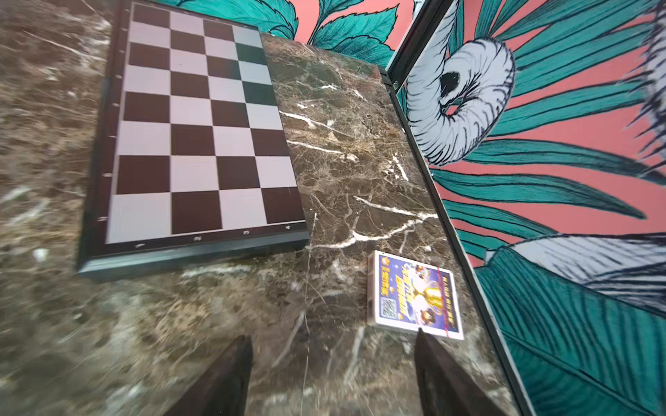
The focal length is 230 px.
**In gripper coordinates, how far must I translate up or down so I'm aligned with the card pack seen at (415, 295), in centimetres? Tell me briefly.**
The gripper should go 7cm down.

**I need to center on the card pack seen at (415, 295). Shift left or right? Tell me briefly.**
right

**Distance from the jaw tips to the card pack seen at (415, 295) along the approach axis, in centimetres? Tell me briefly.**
10cm more.

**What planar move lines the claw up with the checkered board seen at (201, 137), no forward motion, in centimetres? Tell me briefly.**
You'd go 11cm to the left and 5cm up.

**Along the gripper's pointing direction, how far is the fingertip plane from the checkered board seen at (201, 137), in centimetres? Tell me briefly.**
I'd say 13cm.

